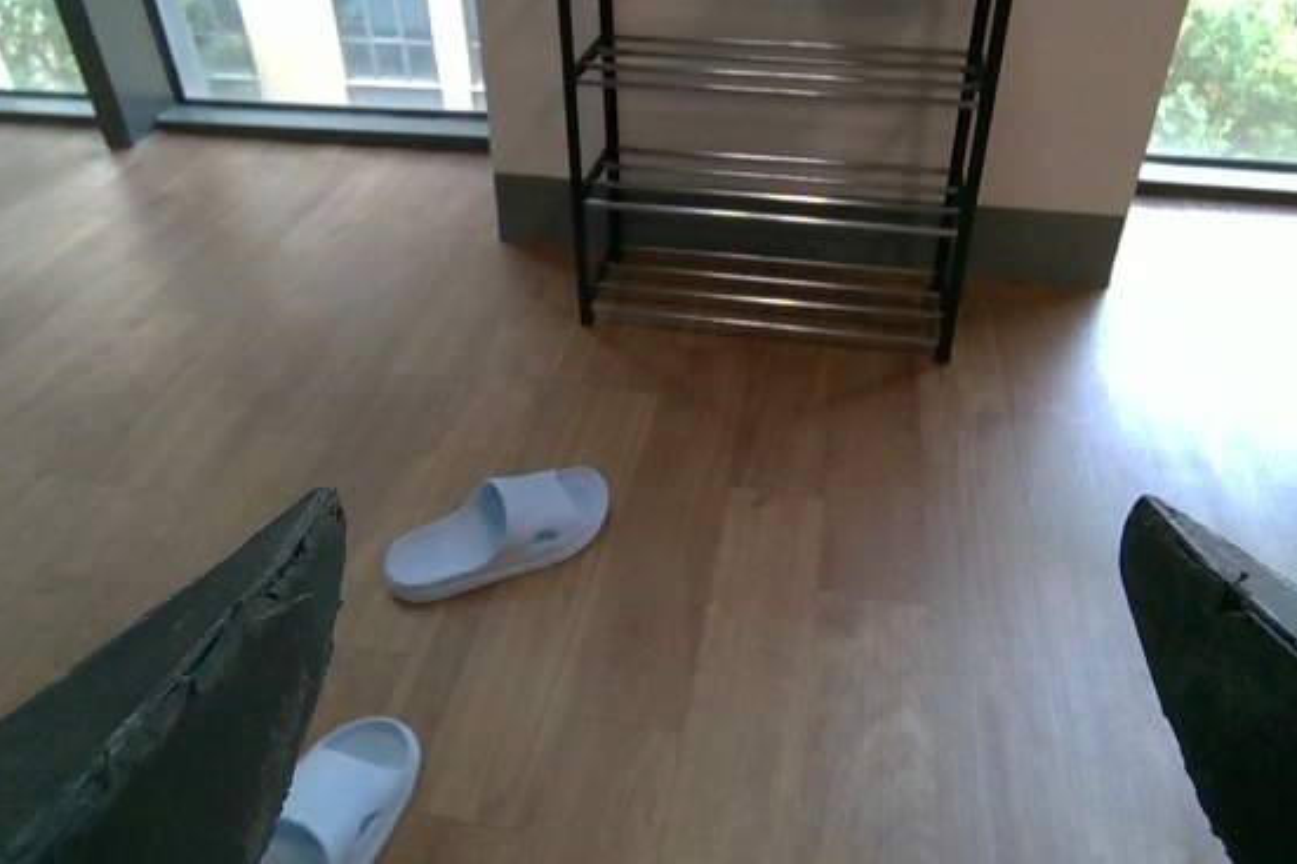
Operator: gripper aperture needed for the slipper @ (x=519, y=523)? No need to be exact. Tell me briefly.
Robot: I'd estimate 9 centimeters.
Operator: Hey, which is nearer the camera, the shoe rack or the slipper @ (x=519, y=523)? Tell me briefly.
Robot: Going with the slipper.
Operator: From the image, estimate how long the slipper @ (x=519, y=523) really is. No need to be exact. Tell me briefly.
Robot: My estimate is 22 centimeters.
